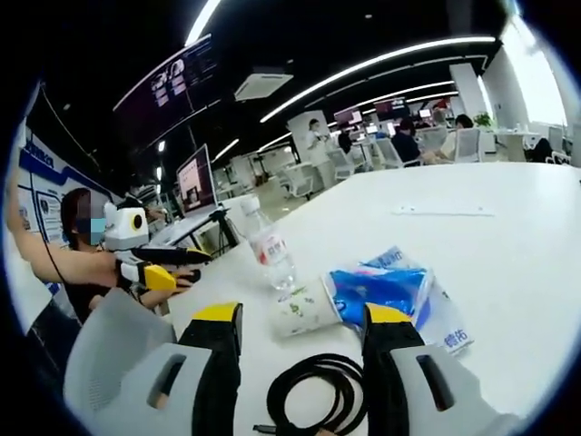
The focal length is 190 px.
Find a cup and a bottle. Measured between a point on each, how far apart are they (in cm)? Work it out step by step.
Cup: at (307, 309), depth ~ 21.3 cm
Bottle: at (267, 244), depth ~ 31.5 cm
Offset in the image plane ~ 9.1 cm
Depth offset = 31.5 - 21.3 = 10.2 cm
Total distance = sqrt(offset in the image plane**2 + depth offset**2) = sqrt(9.1**2 + 10.2**2) = 13.7 cm
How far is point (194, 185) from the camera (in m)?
0.701
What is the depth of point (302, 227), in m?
0.627
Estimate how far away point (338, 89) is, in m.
4.425
